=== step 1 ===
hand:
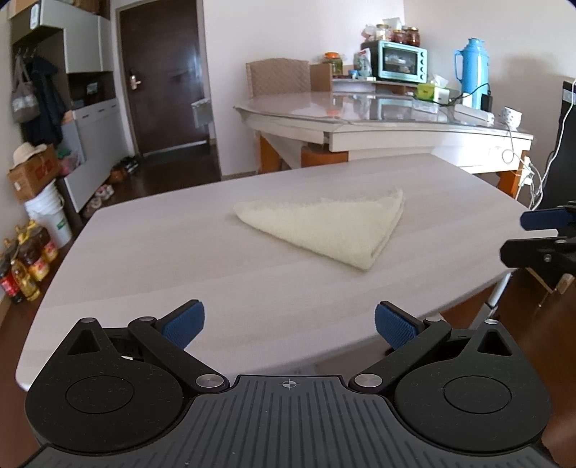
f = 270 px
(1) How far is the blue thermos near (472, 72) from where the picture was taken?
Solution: 77.2 cm
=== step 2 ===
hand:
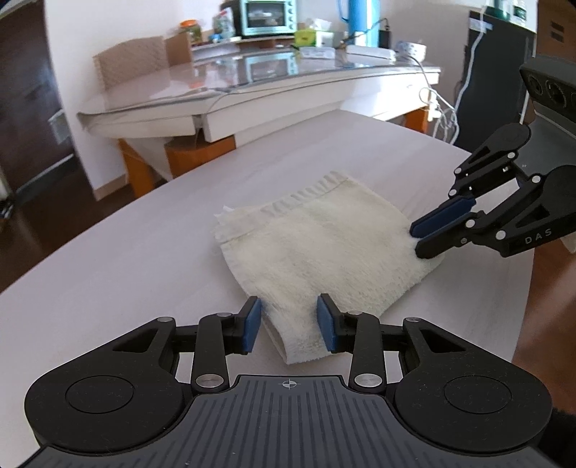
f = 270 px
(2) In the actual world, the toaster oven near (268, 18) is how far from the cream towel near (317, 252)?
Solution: 188.5 cm
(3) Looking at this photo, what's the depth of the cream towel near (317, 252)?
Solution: 19.5 cm
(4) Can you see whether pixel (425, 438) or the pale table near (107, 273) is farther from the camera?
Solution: the pale table near (107, 273)
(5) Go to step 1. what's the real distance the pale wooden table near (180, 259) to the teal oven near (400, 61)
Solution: 205.1 cm
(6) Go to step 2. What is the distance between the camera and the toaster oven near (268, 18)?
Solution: 135.4 cm
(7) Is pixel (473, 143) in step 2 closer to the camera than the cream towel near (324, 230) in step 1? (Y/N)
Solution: N
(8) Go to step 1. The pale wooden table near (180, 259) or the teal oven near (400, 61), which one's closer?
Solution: the pale wooden table
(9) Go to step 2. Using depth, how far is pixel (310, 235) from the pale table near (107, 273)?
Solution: 18.6 cm
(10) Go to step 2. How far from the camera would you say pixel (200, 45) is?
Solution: 132.0 cm
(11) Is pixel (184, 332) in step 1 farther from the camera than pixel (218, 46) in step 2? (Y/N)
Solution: N
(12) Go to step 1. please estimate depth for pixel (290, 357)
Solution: 19.6 cm
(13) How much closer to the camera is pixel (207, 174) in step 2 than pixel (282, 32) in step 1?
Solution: 119.9 cm
